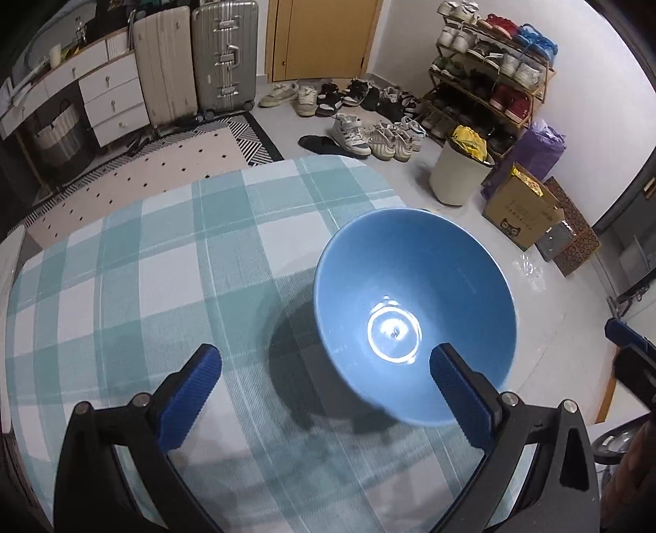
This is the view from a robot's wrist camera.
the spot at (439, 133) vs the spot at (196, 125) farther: The spot at (439, 133)
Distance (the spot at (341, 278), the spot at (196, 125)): 145.3 centimeters
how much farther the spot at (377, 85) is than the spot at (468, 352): 143.2 centimeters
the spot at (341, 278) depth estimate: 18.8 centimeters
